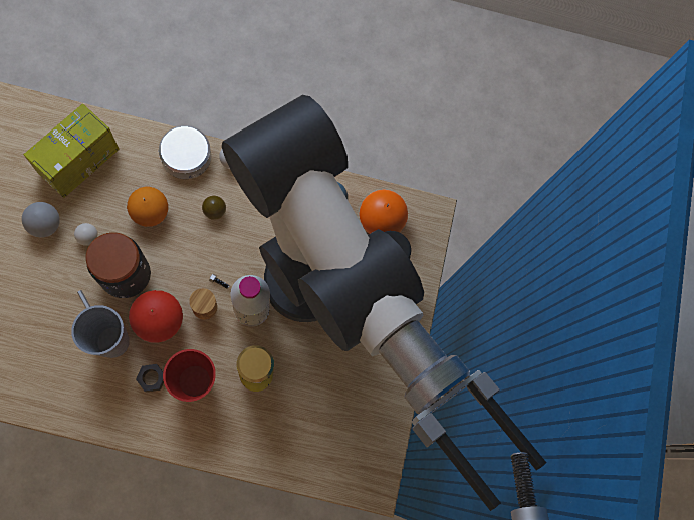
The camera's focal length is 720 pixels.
- depth at the spot at (416, 298): 85.2 cm
- the cylinder seen at (203, 303) → the cup seen at (189, 374) length: 11.6 cm
- more distant of the cylinder seen at (203, 303) / the spot at (22, 51): the spot at (22, 51)
- viewer distance to the cup seen at (189, 374): 112.8 cm
- est. distance the nut seen at (144, 372) to the spot at (409, 359): 48.8 cm
